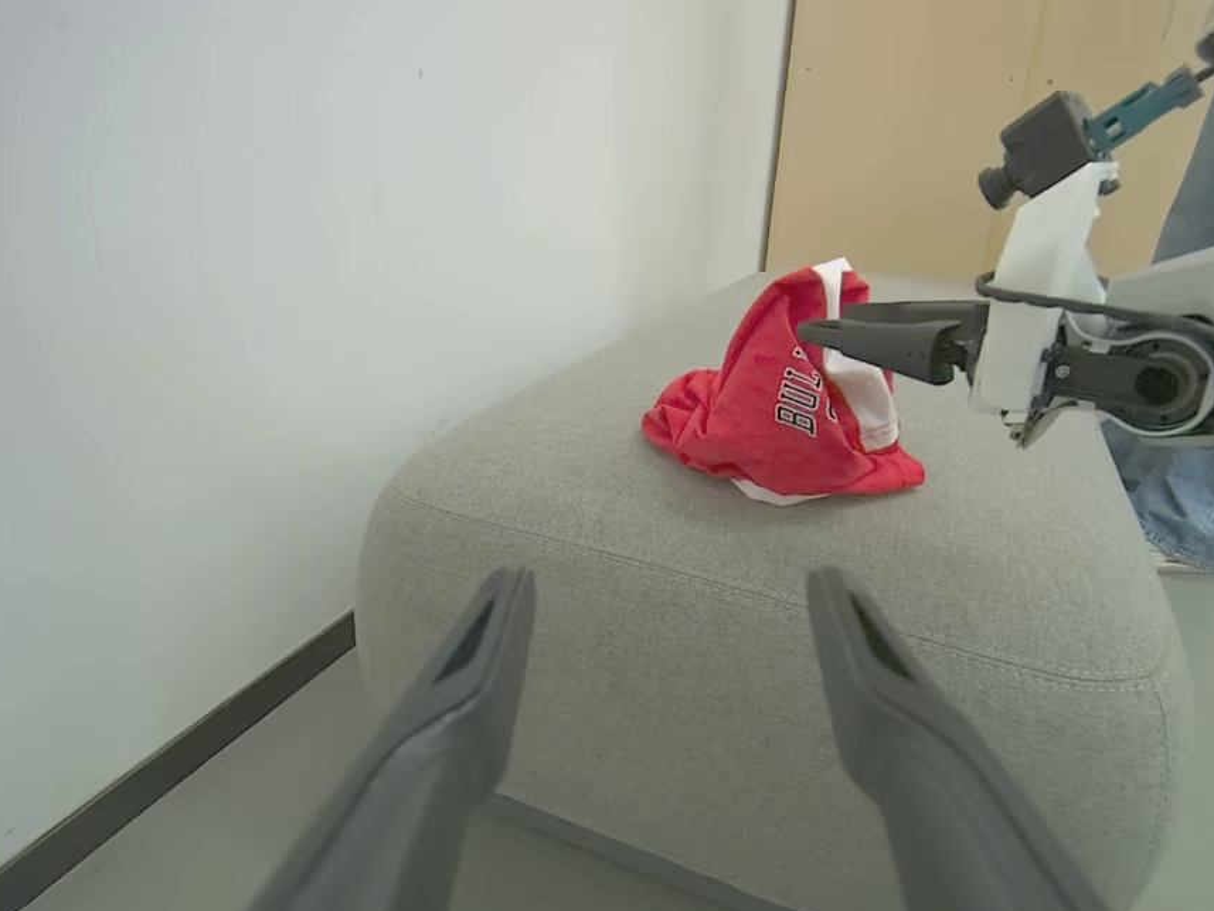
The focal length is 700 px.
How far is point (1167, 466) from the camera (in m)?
0.997
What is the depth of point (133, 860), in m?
0.574
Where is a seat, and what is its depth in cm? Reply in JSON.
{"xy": [771, 608], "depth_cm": 39.4}
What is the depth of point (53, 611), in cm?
52.1
